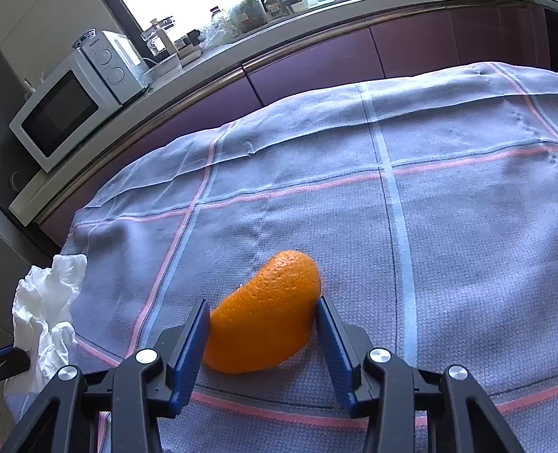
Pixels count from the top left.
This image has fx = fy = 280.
### Given 0.3 m, is point (x=457, y=201) nearer the camera than that?
yes

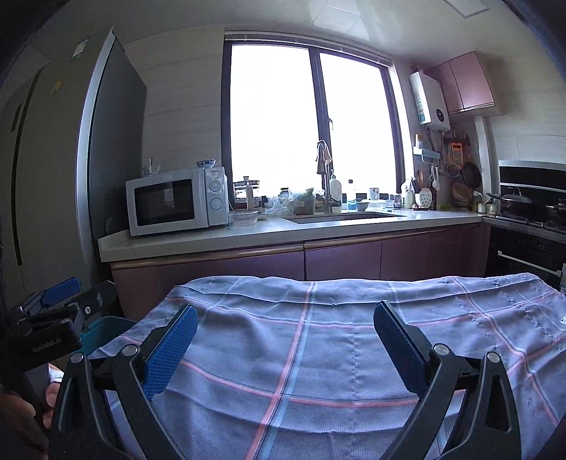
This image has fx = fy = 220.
### Given 0.53 m, is point (x=194, y=133) nearer the camera than that?
no

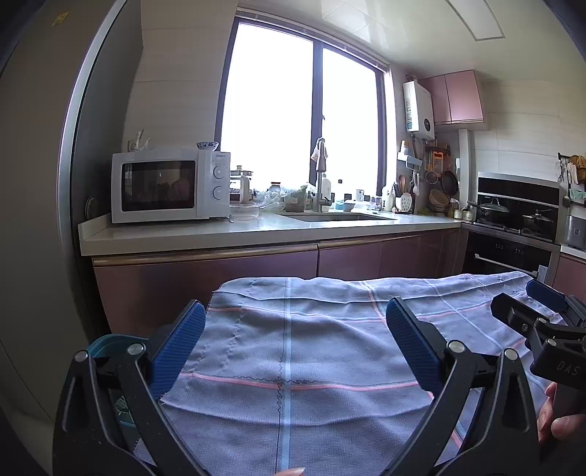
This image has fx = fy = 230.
### Given 0.6 m, is point (x=255, y=154) nearer the camera than that?
no

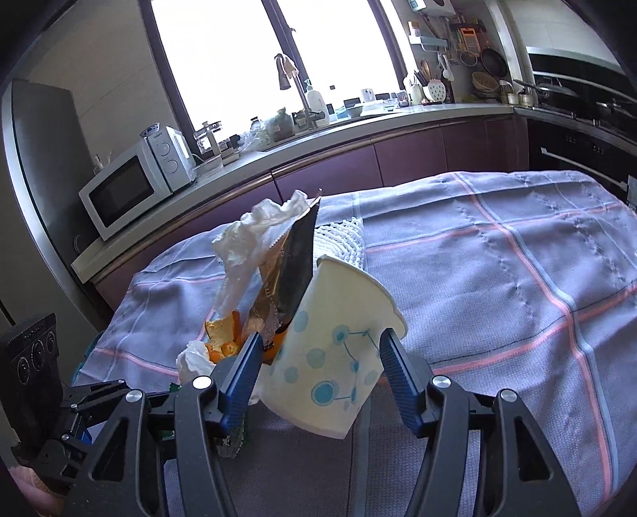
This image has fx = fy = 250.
### Given 0.2 m, is point (x=233, y=361) nearer the camera than that?
yes

